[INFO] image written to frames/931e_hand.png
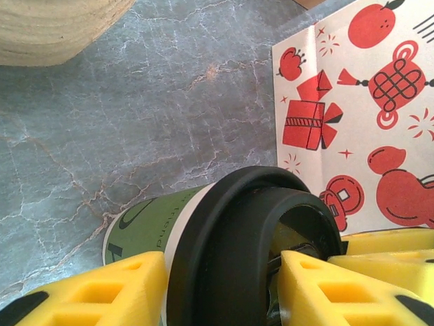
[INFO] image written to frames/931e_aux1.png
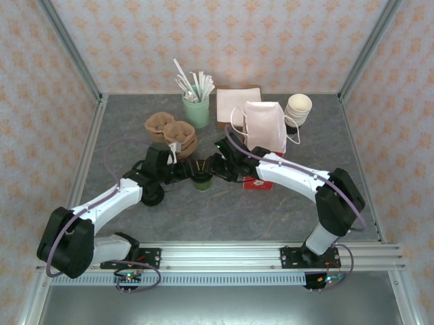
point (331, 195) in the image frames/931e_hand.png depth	9.7 inches
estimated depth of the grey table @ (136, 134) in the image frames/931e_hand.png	7.7 inches
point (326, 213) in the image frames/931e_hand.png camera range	4.4 inches
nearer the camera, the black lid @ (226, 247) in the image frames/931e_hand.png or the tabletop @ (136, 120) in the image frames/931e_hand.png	the black lid
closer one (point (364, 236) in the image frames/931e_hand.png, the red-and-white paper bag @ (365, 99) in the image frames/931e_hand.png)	point (364, 236) in the image frames/931e_hand.png
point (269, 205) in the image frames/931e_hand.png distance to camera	3.4 inches
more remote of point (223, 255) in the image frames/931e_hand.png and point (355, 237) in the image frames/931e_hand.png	point (355, 237) in the image frames/931e_hand.png
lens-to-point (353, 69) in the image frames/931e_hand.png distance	9.2 inches
